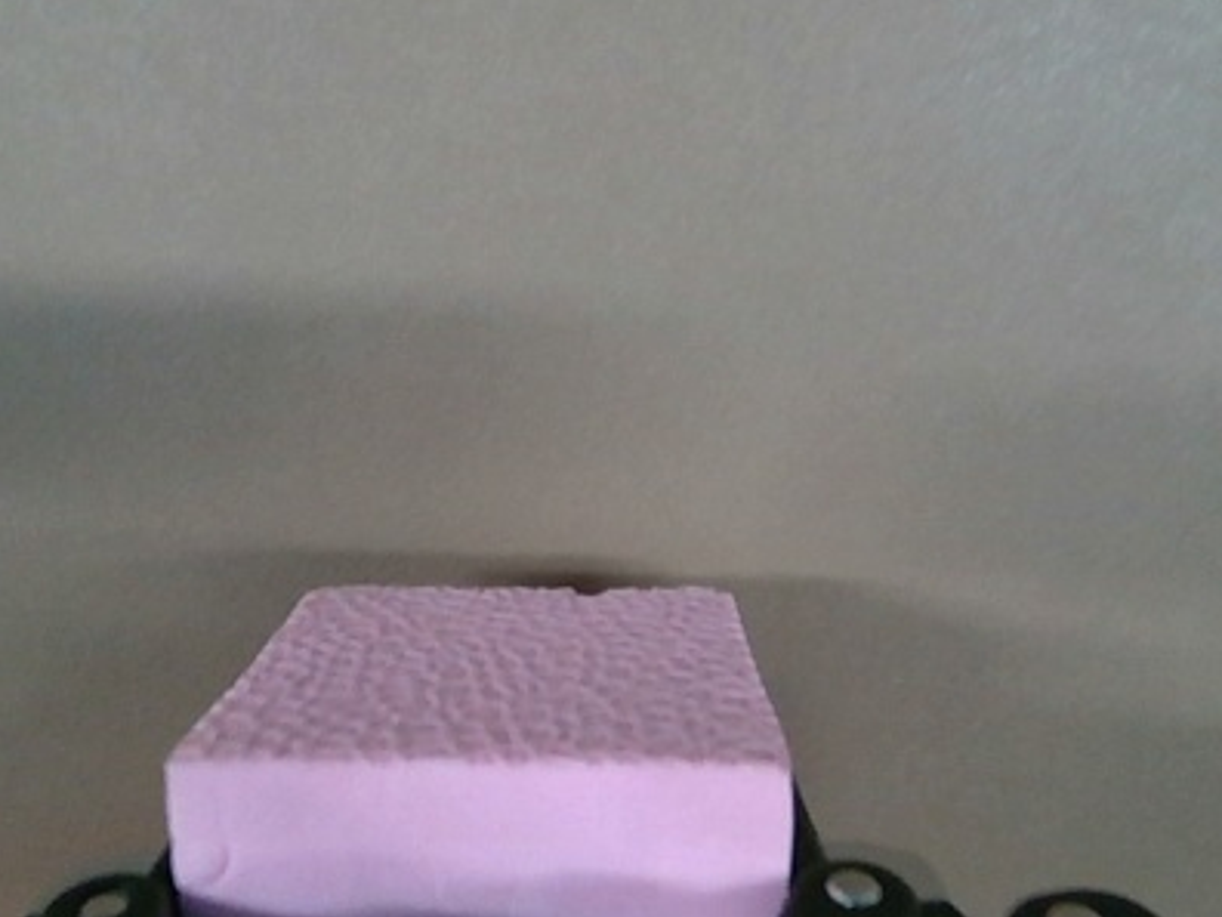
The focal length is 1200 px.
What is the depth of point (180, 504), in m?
0.207
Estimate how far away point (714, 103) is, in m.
0.192
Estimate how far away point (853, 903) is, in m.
0.111
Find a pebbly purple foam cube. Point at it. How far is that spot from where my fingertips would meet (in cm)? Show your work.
Where the fingertips would meet: pixel (511, 770), depth ≈ 16.4 cm
Pebbly purple foam cube: pixel (482, 822), depth ≈ 11.4 cm
Ahead = object depth − fingertip depth = 11.4 − 16.4 = -5.0 cm
Right of the fingertips ≈ 0.1 cm
Down from the fingertips ≈ -1.3 cm
Total distance = √(ahead² + right² + down²) = √((-5.0)² + 0.1² + (-1.3)²) = 5.2 cm
